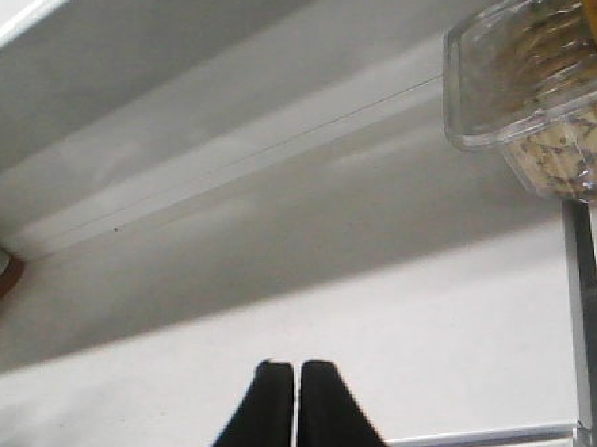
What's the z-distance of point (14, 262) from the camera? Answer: 35.5 inches
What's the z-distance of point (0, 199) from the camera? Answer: 32.2 inches
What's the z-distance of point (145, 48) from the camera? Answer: 24.6 inches
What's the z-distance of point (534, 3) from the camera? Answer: 16.8 inches
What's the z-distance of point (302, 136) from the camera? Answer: 25.9 inches
